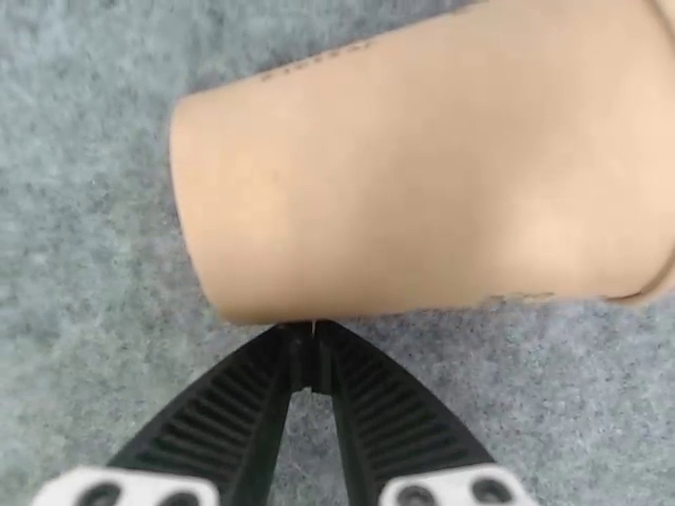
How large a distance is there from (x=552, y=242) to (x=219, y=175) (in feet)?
0.201

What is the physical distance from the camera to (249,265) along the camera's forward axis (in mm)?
93

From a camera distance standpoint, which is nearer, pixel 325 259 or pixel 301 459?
pixel 325 259

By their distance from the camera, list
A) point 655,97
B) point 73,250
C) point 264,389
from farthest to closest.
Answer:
point 73,250 > point 264,389 > point 655,97

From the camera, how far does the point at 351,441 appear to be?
0.089 m

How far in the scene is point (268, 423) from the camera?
97 millimetres

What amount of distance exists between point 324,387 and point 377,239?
4.6cm

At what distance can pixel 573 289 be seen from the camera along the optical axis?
9.1 centimetres

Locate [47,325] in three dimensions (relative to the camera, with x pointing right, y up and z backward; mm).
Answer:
(-80, -22, -135)

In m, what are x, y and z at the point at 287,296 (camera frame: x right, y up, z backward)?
(-0.009, -0.010, -0.098)

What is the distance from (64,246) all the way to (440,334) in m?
0.110

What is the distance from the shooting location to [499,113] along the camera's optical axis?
0.266ft

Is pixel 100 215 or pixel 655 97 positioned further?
pixel 100 215

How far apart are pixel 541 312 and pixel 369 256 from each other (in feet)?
0.254

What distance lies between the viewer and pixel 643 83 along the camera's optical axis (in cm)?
7.6

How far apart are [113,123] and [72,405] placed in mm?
80

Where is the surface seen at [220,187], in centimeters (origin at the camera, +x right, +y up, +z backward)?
(-2.1, 1.1, -9.0)

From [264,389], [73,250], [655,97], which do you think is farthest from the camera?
[73,250]

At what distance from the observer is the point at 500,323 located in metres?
0.142

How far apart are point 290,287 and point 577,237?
53 millimetres

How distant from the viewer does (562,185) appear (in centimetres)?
8.1

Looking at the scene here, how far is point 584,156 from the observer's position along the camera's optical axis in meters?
0.079
